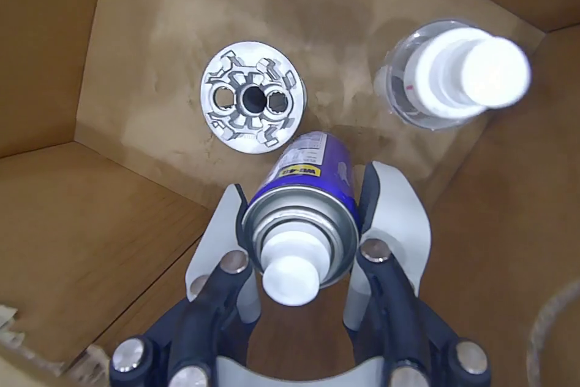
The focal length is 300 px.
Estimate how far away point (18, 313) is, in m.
0.124
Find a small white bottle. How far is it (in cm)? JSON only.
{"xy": [478, 78], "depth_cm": 6.5}
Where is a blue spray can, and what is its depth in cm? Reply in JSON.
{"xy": [301, 226], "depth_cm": 9.2}
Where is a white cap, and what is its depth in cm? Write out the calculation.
Pixel: (296, 251)
Edges: (295, 221), (295, 305)
Apparent span = 305 - 221 = 84 px
True span ≈ 2.4 cm
Depth = focal length · true span / apparent span = 300 · 2.4 / 84 = 8.6 cm
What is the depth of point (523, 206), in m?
0.133
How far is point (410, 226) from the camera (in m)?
0.095
